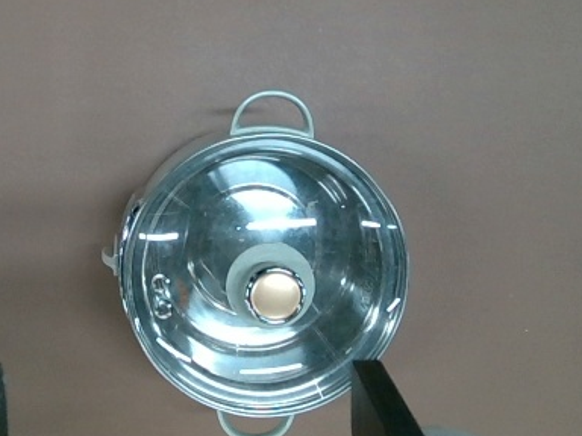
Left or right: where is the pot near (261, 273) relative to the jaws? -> Should be right.
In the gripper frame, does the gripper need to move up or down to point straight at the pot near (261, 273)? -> Go down.
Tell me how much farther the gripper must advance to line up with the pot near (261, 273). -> 27.4 cm from the fingertips.
